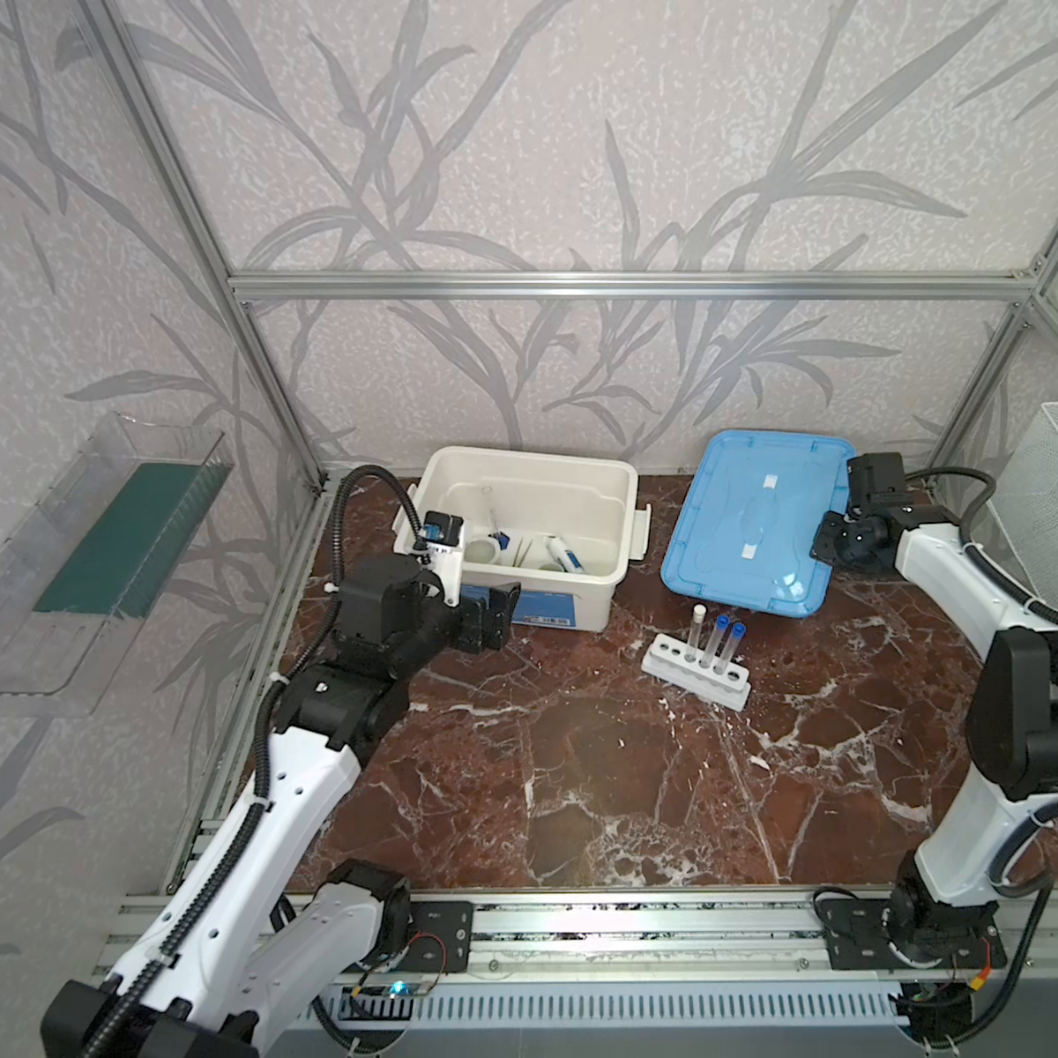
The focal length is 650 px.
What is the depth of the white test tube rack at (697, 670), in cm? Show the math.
Opposite edges: (643, 647), (751, 692)
Real size ≈ 16.5 cm
Size in pixels = √((751 − 643)² + (692 − 647)²) = 117 px
Depth = focal length × real size / size in pixels = 650 × 16.5 / 117 = 91.7 cm
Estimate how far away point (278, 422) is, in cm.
114.5
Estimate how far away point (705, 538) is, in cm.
105.5
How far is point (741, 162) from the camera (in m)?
0.867
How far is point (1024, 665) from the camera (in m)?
0.495
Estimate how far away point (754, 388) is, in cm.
115.2
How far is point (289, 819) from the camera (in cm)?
45.9
